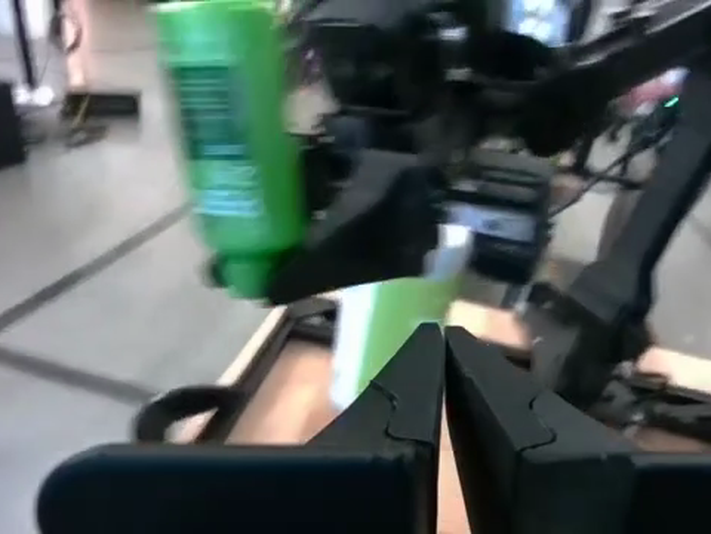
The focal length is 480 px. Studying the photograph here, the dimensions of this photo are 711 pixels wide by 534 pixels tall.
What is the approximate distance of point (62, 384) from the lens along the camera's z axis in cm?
164.9

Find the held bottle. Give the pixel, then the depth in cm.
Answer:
(230,141), 15.8 cm

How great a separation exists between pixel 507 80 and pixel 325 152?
4.86 inches

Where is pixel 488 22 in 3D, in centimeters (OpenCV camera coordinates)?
(7.1, -13.1, 25.2)

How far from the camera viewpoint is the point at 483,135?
286 millimetres

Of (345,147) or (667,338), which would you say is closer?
(345,147)

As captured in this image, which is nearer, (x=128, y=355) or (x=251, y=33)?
(x=251, y=33)

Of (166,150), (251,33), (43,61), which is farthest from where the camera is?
(43,61)

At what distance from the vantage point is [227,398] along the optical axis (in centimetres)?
46.9

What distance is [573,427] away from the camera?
0.196ft

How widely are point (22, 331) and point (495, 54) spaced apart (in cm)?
208.2

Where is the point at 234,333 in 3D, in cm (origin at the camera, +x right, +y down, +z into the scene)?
(-47.9, 26.6, 198.0)

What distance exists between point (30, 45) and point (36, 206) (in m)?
2.002

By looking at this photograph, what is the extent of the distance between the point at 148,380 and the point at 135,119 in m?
3.306

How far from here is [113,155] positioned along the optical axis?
11.580 ft

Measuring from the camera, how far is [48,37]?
14.387ft

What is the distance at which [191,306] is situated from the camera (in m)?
2.115

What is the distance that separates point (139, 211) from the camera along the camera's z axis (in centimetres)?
284.8
